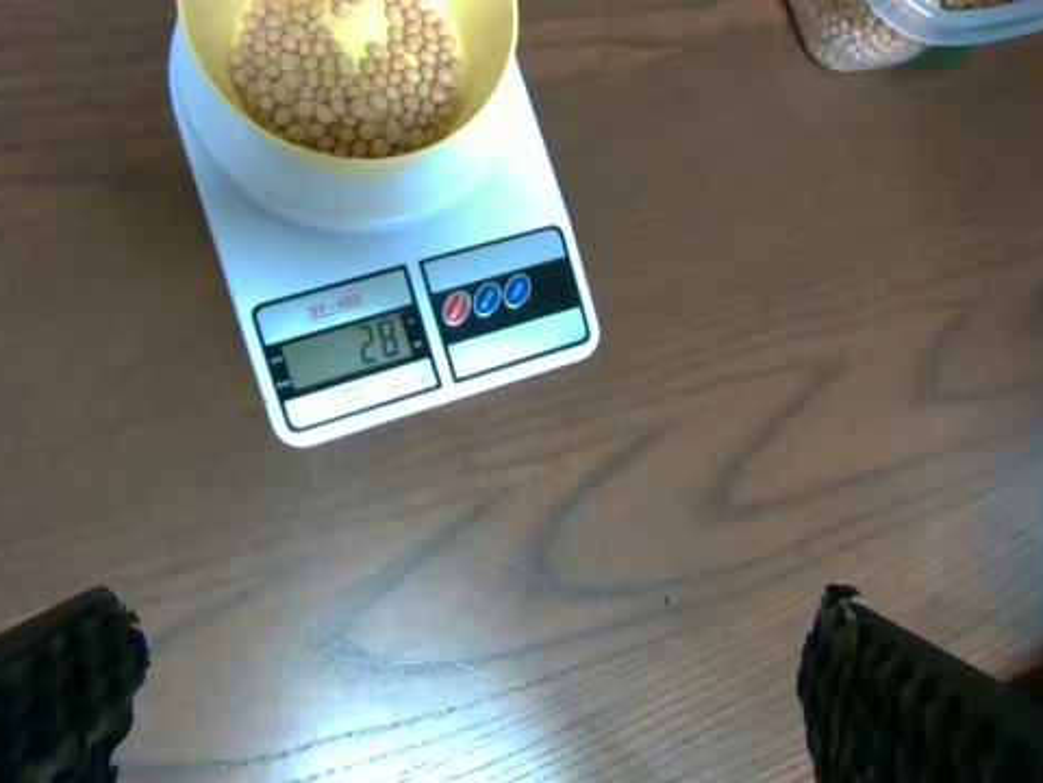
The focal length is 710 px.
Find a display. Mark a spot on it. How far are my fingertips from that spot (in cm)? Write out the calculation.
Where the fingertips would meet: at (471, 641), depth ≈ 9.5 cm
Display: at (366, 346), depth ≈ 30.3 cm
Forward = object depth - fingertip depth = 30.3 - 9.5 = 20.8 cm
Right of the fingertips ≈ -4.7 cm
Down from the fingertips ≈ -5.3 cm
Straight-line distance = sqrt(forward^2 + right^2 + down^2) = sqrt(20.8^2 + (-4.7)^2 + (-5.3)^2) = 22.0 cm
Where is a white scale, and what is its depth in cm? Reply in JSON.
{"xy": [398, 318], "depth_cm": 30.6}
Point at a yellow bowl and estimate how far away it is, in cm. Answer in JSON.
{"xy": [489, 35], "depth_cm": 27.7}
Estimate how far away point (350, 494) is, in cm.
31.4
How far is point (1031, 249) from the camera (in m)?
0.40
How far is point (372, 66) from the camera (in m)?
0.29
